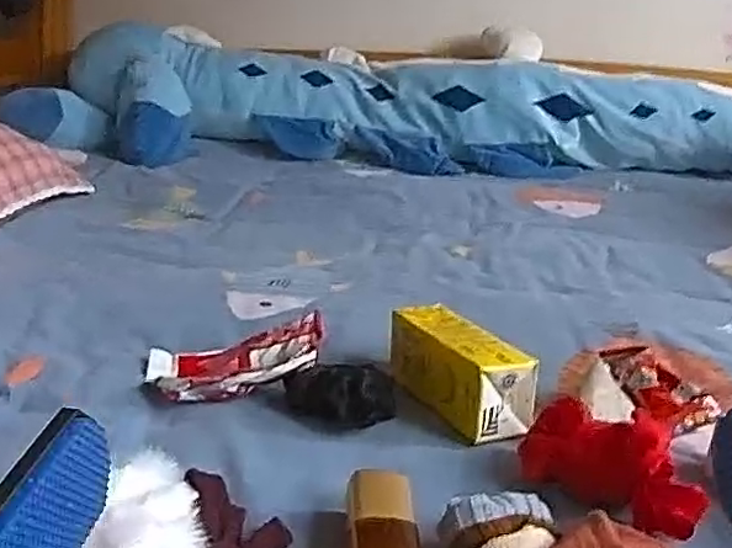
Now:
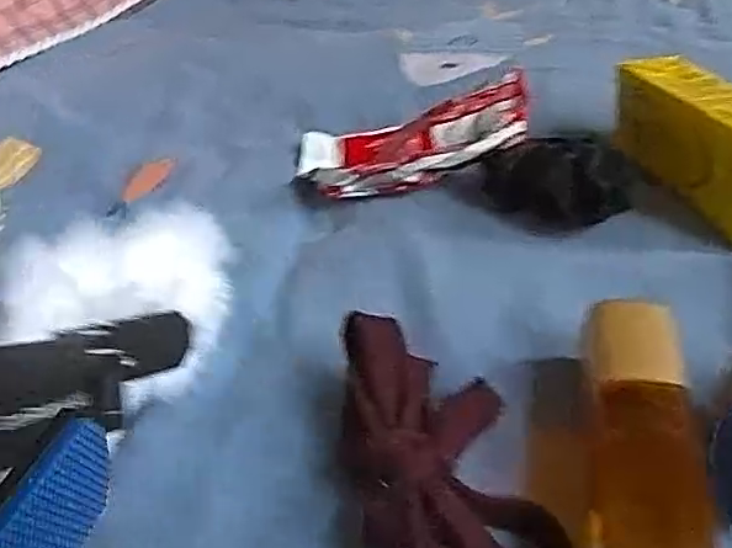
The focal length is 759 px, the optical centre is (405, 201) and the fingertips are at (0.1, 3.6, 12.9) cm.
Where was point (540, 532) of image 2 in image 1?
out of view
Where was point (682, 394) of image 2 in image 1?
[410, 527]
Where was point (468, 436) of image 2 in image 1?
out of view
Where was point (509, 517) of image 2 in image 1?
out of view
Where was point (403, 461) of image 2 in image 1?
out of view
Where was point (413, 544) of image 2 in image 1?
out of view
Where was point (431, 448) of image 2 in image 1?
out of view
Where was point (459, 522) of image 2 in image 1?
out of view
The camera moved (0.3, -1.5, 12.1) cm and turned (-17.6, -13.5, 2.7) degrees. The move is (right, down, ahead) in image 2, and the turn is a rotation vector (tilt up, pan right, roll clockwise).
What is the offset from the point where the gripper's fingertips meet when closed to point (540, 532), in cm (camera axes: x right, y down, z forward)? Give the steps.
Match in image 1: out of view, so can't triangulate
Depth ≈ 18.9 cm
Right of the camera ≈ 3.6 cm
Down from the camera ≈ 9.0 cm
From the fingertips = (right, down, depth) − fingertips = (3.6, 9.0, 18.9) − (0.1, 3.6, 12.9) = (3.5, 5.4, 6.0) cm
If I closed now, would that point be between the fingertips? no
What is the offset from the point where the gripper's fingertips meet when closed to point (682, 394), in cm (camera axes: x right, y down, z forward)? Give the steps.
Match in image 1: (410, 527)
Lens distortion: too large to triangulate
Depth ≈ 20.3 cm
Right of the camera ≈ 7.9 cm
Down from the camera ≈ 5.6 cm
From the fingertips = (right, down, depth) − fingertips = (7.9, 5.6, 20.3) − (0.1, 3.6, 12.9) = (7.8, 2.0, 7.4) cm
If I closed now, would that point be between the fingertips? no
